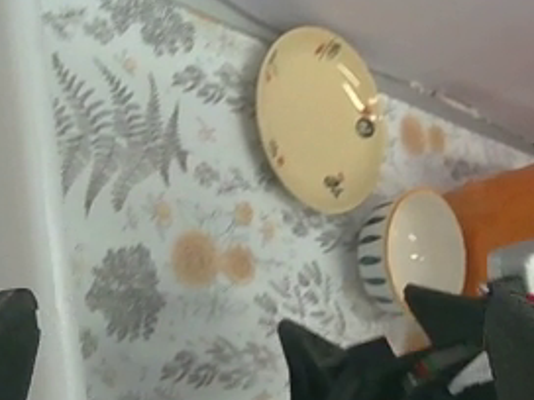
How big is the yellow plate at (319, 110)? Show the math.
Physical size ~ 14.9 cm
Opposite edges: (321, 30), (321, 210)
Size in the image = 210 - 30 = 180 px
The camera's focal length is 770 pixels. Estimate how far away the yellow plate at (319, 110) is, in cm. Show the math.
Depth = focal length * physical size / size in the image = 770 * 14.9 / 180 = 63.7 cm
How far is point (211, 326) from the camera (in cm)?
53.9
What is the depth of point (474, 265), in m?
0.680
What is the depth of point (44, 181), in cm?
32.3
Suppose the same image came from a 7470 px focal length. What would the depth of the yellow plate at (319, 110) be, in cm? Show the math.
Depth = focal length * physical size / size in the image = 7470 * 14.9 / 180 = 618.4 cm
